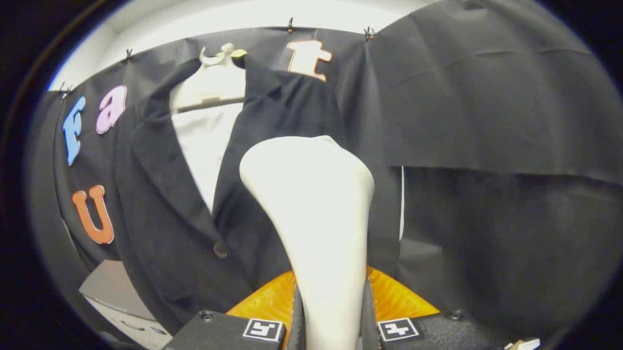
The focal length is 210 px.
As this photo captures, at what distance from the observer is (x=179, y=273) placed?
0.707ft

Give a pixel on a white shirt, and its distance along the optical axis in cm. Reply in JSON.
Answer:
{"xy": [205, 144], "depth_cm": 25.1}

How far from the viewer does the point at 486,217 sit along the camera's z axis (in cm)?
46.7

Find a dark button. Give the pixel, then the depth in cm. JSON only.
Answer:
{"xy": [221, 249], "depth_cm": 23.1}

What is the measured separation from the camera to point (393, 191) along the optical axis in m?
0.869

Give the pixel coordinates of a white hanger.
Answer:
(221, 58)

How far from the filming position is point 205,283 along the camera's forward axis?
22.2 centimetres

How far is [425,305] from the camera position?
73mm

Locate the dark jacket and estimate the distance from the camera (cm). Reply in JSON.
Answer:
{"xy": [176, 208], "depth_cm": 21.9}

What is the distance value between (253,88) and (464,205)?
699 mm

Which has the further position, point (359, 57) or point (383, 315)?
point (359, 57)

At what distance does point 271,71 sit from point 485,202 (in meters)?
0.670

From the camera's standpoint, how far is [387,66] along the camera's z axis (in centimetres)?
71.0

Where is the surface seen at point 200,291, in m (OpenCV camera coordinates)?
(-0.163, 0.179, 0.219)

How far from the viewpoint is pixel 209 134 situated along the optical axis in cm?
25.4

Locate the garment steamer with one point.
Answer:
(314, 221)

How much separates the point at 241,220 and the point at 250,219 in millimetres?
11

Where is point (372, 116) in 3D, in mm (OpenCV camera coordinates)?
(256, -293, 846)

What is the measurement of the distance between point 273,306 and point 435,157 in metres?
0.677

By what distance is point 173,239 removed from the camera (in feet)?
0.720

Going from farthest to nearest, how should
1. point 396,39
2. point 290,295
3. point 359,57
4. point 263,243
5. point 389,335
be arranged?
point 359,57 → point 396,39 → point 263,243 → point 290,295 → point 389,335

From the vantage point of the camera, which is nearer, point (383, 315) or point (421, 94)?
point (383, 315)
